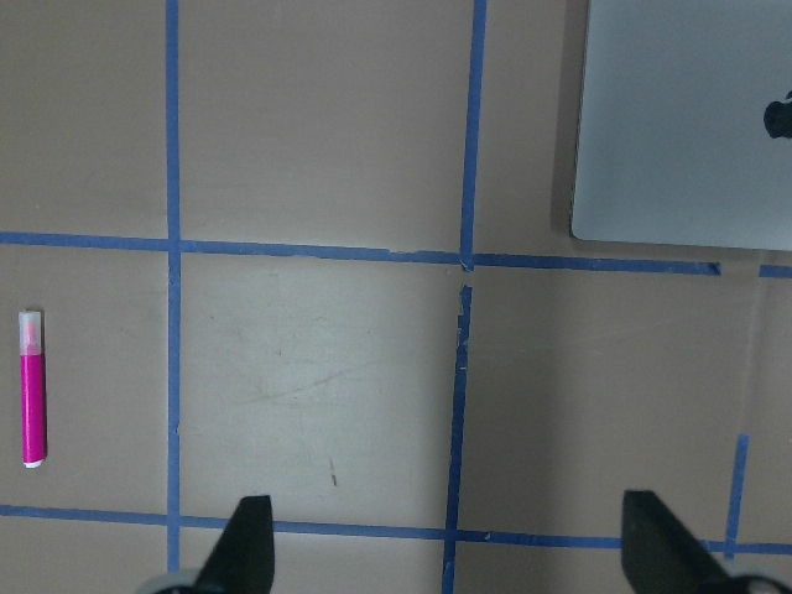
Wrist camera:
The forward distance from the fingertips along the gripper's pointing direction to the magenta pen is 31.2 centimeters.
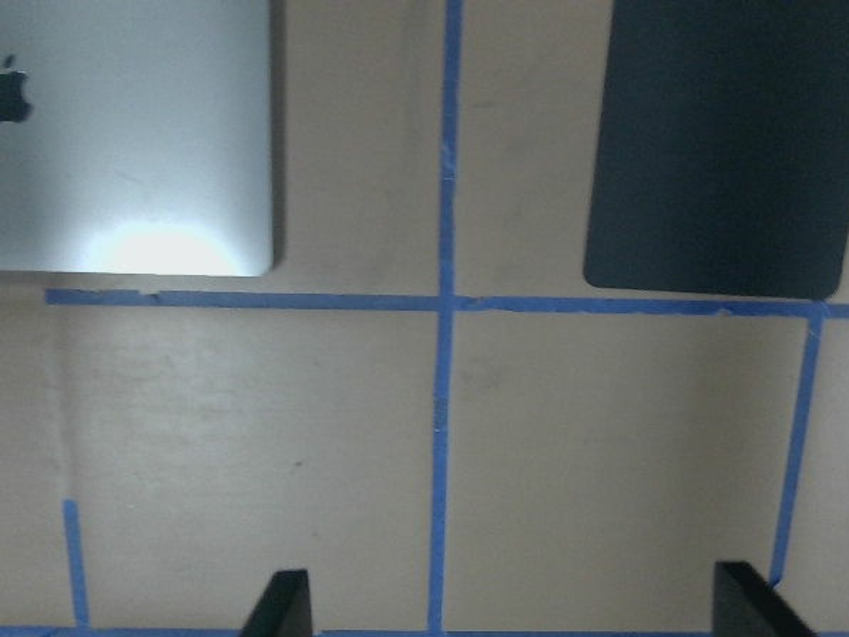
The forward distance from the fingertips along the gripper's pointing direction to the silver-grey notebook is 24.4 centimeters.
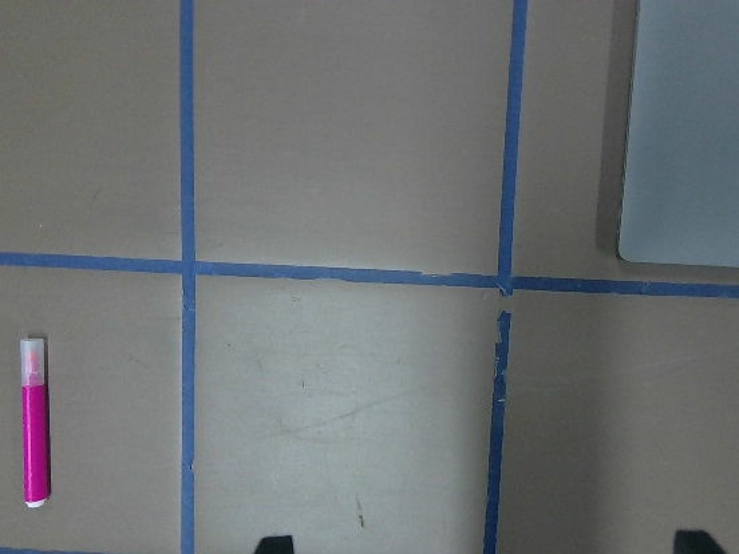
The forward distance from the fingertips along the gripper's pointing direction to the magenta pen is 31.2 centimeters.
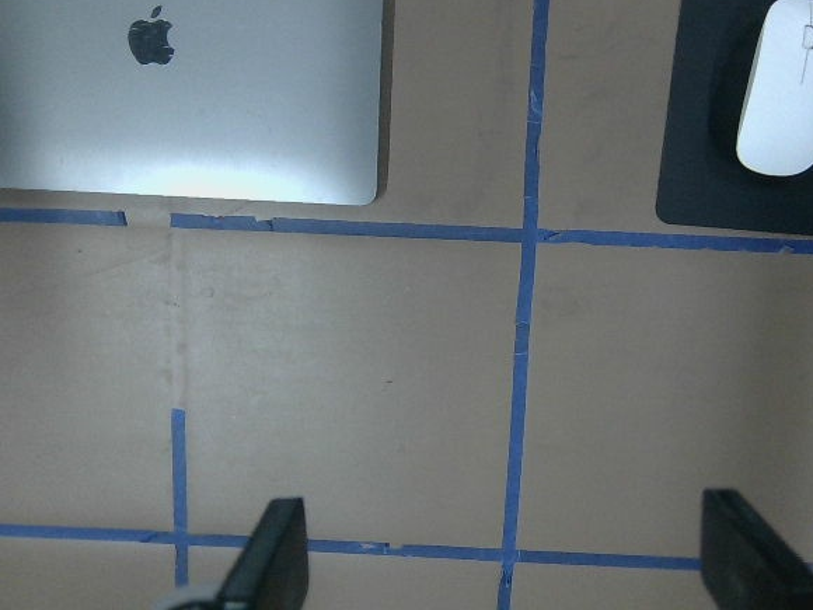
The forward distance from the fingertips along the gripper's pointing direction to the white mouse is 26.9 centimeters.
